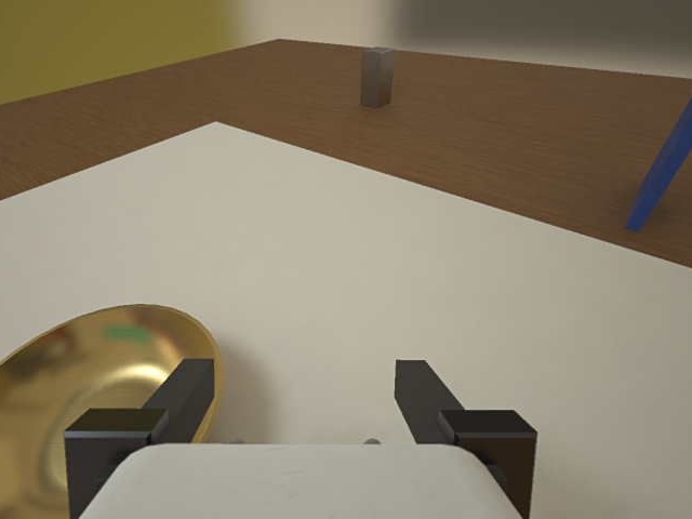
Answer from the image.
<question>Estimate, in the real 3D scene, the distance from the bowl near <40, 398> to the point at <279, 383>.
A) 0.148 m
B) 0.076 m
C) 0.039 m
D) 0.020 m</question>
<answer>A</answer>
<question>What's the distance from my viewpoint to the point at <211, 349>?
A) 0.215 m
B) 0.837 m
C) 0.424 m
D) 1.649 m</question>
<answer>A</answer>
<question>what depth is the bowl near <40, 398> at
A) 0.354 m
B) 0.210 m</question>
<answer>B</answer>
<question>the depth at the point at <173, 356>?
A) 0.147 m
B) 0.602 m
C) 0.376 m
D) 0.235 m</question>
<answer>D</answer>
